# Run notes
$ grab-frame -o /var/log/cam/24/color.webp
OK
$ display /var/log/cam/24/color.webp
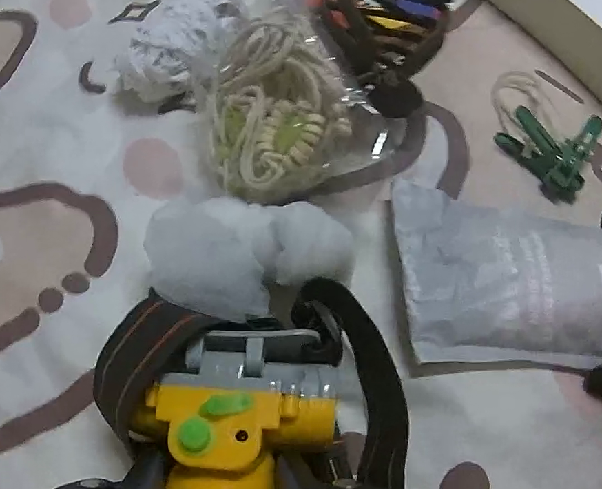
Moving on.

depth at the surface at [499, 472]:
6.9 inches
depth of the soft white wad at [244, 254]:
7.1 inches
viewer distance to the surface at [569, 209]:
9.6 inches
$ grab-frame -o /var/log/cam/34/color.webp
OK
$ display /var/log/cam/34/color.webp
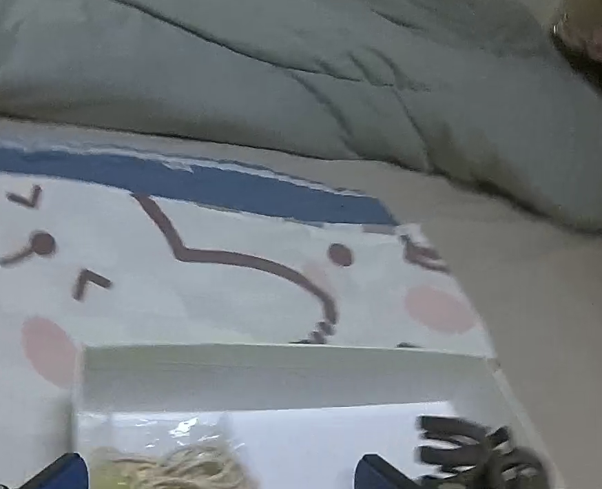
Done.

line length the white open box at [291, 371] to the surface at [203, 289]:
3.8 inches
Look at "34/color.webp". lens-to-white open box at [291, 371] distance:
10.9 inches
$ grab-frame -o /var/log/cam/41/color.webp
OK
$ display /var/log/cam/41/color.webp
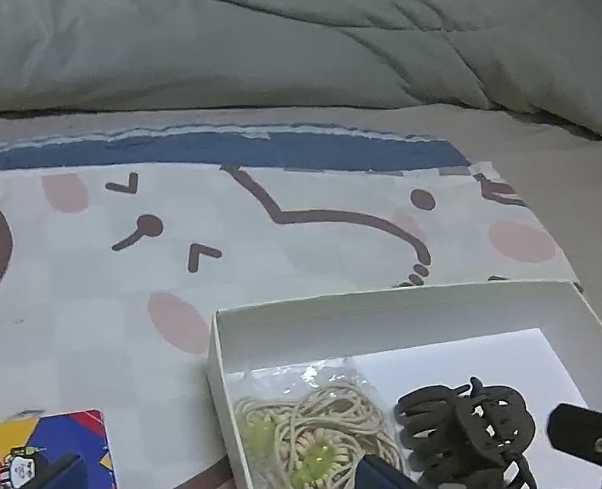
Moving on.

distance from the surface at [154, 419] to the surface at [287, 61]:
17.3 inches
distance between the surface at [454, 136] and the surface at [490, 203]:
7.5 inches
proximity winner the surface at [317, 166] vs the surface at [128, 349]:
the surface at [128, 349]
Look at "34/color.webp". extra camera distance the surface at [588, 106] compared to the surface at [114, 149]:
21.0 inches
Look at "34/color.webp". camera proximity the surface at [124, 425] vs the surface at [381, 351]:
the surface at [124, 425]
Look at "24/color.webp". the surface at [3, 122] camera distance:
10.6 inches
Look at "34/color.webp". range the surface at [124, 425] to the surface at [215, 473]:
2.3 inches
